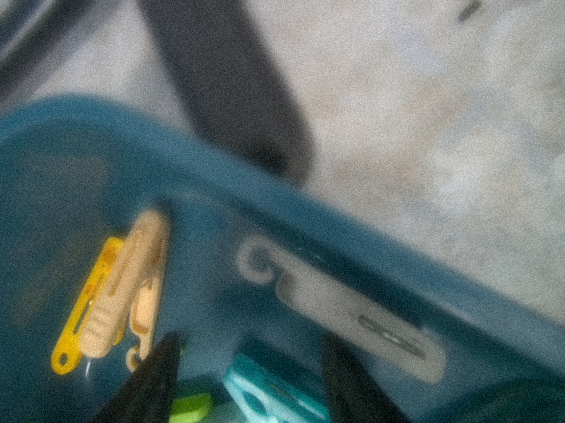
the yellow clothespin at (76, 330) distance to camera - 94 mm
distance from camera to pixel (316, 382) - 103 mm
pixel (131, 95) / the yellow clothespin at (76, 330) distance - 113 mm
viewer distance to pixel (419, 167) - 102 mm
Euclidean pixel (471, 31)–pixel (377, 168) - 58 mm
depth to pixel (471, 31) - 101 mm
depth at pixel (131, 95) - 122 mm
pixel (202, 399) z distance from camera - 106 mm
